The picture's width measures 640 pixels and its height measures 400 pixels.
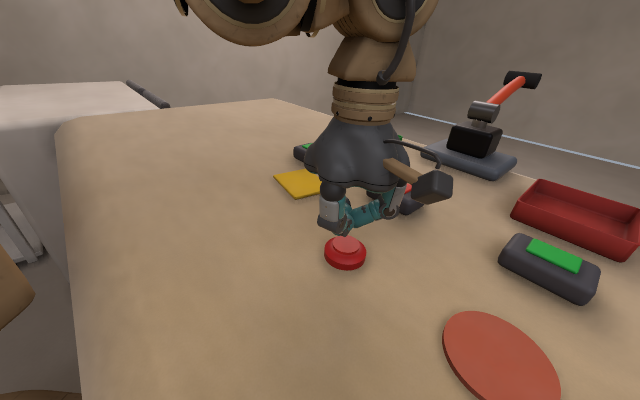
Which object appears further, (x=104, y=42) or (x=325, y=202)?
(x=104, y=42)

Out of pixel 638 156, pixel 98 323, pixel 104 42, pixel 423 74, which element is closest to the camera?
pixel 98 323

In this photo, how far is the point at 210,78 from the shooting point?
2.198 m

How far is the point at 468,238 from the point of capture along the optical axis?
38.5 centimetres

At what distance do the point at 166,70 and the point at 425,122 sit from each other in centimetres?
330.9

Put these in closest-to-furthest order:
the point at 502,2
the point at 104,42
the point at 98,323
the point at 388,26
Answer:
the point at 388,26
the point at 98,323
the point at 104,42
the point at 502,2

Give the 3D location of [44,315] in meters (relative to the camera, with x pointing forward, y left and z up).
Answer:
(0.991, 1.043, -0.437)

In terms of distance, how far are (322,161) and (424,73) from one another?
4.517m

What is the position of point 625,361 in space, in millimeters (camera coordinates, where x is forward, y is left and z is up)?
(240, -280, -148)

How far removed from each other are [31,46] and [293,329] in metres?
2.292

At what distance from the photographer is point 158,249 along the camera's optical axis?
0.334 metres

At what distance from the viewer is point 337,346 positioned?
23.9 cm

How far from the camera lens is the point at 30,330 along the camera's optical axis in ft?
3.083

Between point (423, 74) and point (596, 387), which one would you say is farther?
point (423, 74)

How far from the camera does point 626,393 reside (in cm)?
21.7

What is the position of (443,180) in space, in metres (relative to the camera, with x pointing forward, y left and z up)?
(0.182, -0.086, 0.014)

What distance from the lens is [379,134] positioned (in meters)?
0.230

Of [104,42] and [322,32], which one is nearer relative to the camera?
[104,42]

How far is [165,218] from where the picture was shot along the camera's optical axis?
391 mm

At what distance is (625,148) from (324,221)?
160.03 inches

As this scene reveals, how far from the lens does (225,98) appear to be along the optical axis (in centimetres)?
234.7

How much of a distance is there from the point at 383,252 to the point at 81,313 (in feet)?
1.179

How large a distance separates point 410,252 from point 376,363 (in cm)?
16.2
